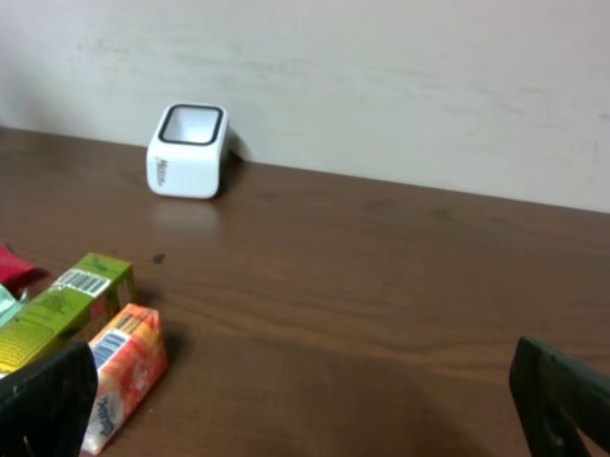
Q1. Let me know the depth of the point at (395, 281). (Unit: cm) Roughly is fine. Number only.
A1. 40

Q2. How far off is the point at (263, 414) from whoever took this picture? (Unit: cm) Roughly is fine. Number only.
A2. 27

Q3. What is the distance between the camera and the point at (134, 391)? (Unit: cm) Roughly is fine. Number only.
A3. 25

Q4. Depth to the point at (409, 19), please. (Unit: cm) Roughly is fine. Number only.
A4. 50

